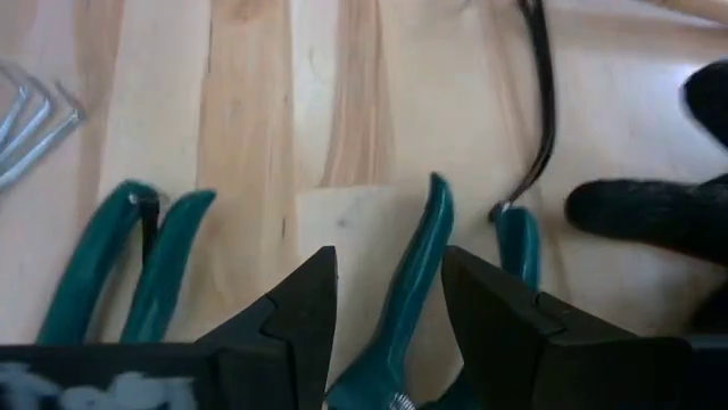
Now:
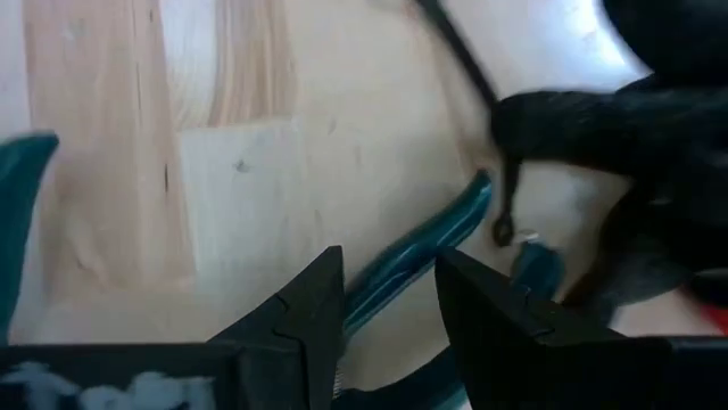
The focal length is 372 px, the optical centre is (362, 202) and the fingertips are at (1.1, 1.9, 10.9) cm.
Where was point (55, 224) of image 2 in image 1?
[203, 259]
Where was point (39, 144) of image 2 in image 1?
[202, 198]
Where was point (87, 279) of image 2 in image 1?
[217, 301]
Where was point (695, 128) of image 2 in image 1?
out of view
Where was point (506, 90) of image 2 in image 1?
[586, 176]
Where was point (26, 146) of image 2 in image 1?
[194, 199]
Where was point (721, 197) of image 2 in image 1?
out of view
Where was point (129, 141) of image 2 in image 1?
[260, 197]
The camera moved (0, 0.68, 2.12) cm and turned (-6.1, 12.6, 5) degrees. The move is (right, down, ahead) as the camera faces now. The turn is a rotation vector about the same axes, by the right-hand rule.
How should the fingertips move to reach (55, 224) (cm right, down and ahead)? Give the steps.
Match in image 1: (203, 259)
Lens distortion: small
With the camera's turn undone = (203, 259) rotated by (6.1, -12.6, -5) degrees = (102, 243)
Parallax in x = 102 - 55 = 47 px
Pixels from centre = 102 - 362 = -260 px
Depth = (focal length · move right - pixels from centre · move ahead) / parallax = (372 · 0 - (-260) · 2.12) / 47 = (0 - (-551.2)) / 47 = 551.2 / 47 = 11.7 cm
Right of the camera = (x - centre x) · depth / focal length = (55 - 362) · 11.7 / 372 = -9.7 cm
Down from the camera = (y - centre y) · depth / focal length = (224 - 202) · 11.7 / 372 = 0.7 cm
Offset = (right, down, depth) - fingertips = (-9.7, 0.7, 11.7) - (1.1, 1.9, 10.9) = (-10.8, -1.2, 0.8) cm
If I closed now, would that point be between the fingertips? no
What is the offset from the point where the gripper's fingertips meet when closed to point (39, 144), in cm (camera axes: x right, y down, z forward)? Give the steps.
Match in image 1: (202, 198)
Lens distortion: too large to triangulate
Estimated depth ≈ 10.9 cm
Right of the camera = (x - centre x) · depth / focal length = (39 - 362) · 10.9 / 372 = -9.5 cm
Down from the camera = (y - centre y) · depth / focal length = (144 - 202) · 10.9 / 372 = -1.7 cm
Offset = (right, down, depth) - fingertips = (-9.5, -1.7, 10.9) - (1.1, 1.9, 10.9) = (-10.6, -3.6, 0.0) cm
If I closed now, would that point be between the fingertips? no
